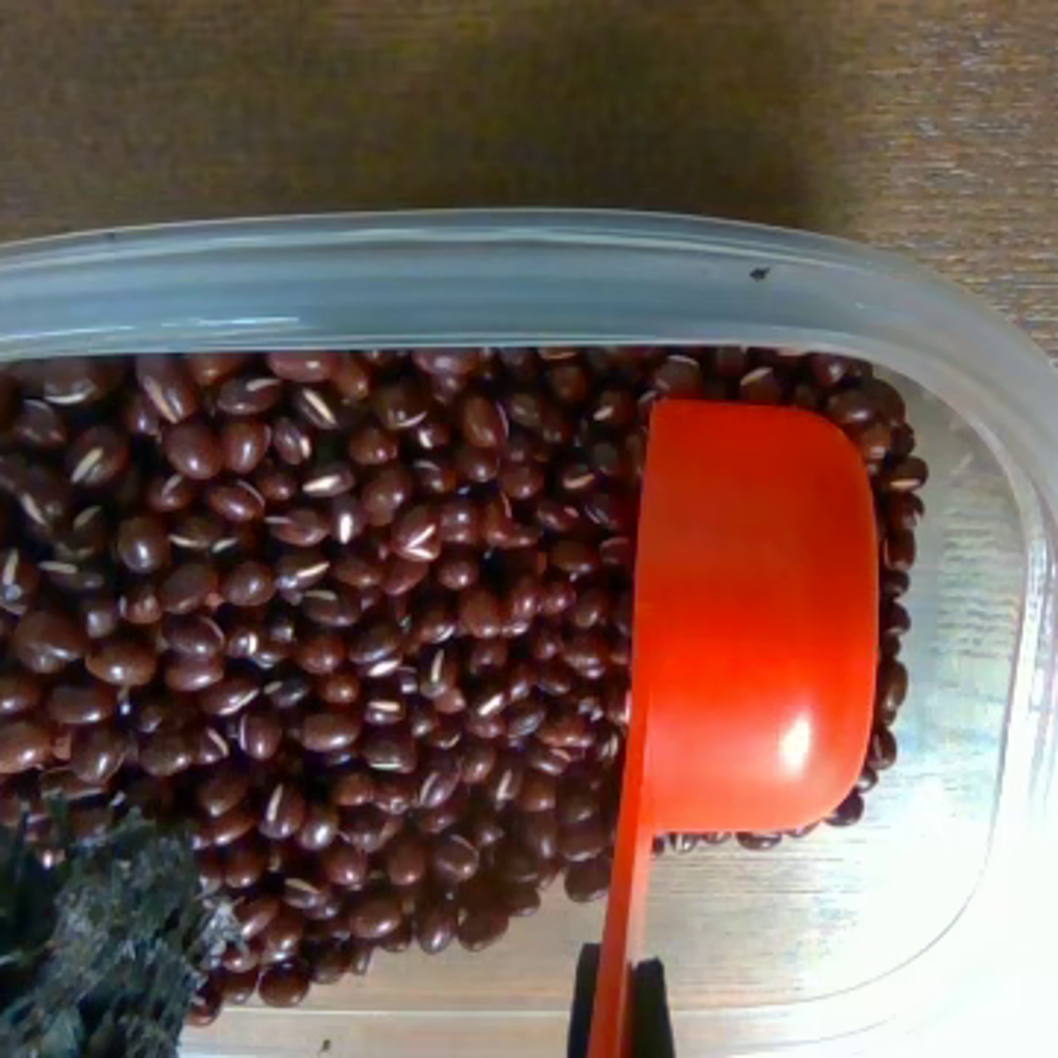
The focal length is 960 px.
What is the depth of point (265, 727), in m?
0.125
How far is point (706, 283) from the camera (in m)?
0.090
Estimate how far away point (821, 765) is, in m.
0.111
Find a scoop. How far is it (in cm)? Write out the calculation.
Location: (753, 568)
Edges: (630, 726), (864, 749)
Span in the image = sqrt((864 - 630)^2 + (749 - 726)^2) = 235 px
Actual span ≈ 2.8 cm
Depth = focal length * actual span / span in the image = 960 * 2.8 / 235 = 11.4 cm
